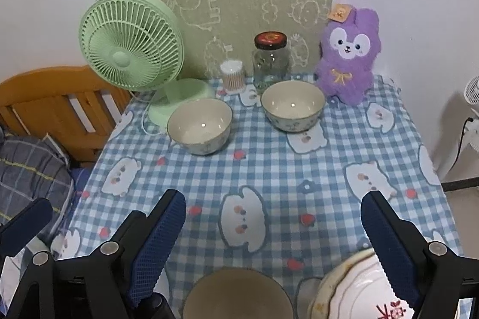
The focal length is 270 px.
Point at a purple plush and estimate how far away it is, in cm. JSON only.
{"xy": [352, 45], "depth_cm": 53.0}
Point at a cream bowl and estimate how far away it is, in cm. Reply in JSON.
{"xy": [201, 122], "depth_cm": 51.8}
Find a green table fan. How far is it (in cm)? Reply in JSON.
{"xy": [129, 37], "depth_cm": 36.5}
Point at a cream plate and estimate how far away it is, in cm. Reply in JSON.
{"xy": [237, 314], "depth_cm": 26.0}
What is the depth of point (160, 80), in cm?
46.1
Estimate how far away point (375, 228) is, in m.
0.097
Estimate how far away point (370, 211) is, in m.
0.105
